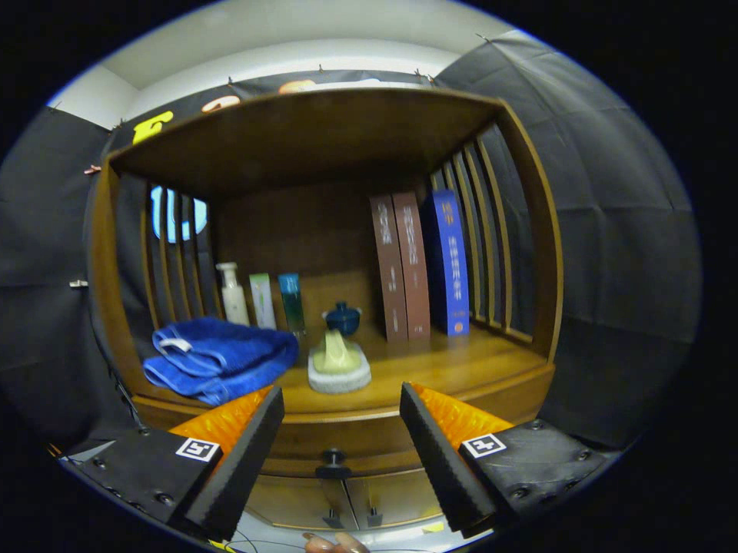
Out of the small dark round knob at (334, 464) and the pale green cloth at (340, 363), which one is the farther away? The pale green cloth.
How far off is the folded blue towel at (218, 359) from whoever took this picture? ~9.3 inches.
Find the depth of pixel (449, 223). ~15.3 inches.
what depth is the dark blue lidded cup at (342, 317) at ~17.8 inches.
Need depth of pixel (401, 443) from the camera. ~7.9 inches.
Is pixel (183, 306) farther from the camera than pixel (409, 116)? Yes.
